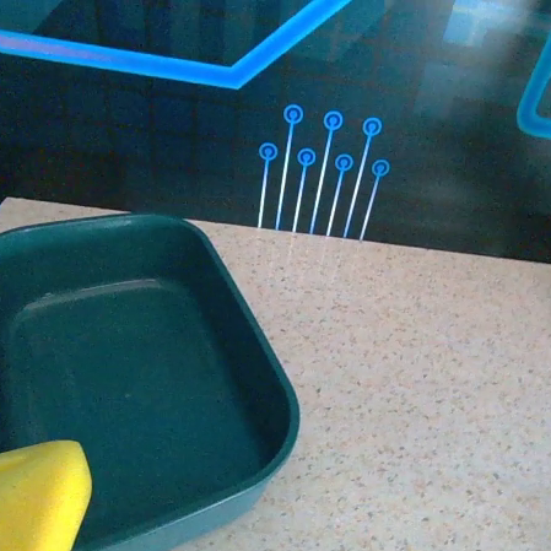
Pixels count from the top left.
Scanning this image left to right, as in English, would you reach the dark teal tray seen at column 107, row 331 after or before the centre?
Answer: Before.
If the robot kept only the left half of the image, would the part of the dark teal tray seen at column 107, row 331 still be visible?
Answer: Yes.
